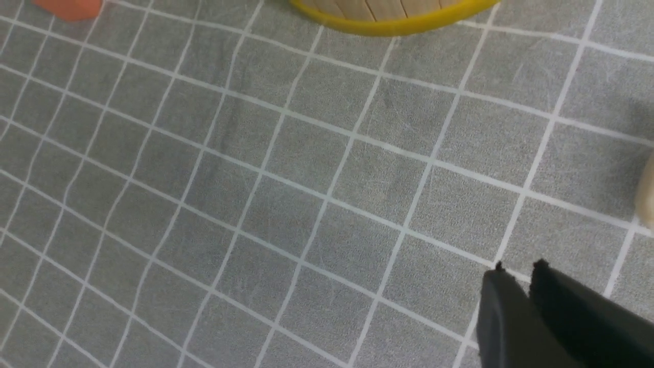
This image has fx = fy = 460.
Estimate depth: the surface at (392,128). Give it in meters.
0.263 m
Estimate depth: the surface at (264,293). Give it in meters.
0.274 m
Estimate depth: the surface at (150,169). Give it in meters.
0.324 m
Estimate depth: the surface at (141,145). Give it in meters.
0.330 m
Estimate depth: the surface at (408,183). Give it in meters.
0.253 m
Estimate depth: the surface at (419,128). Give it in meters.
0.257 m
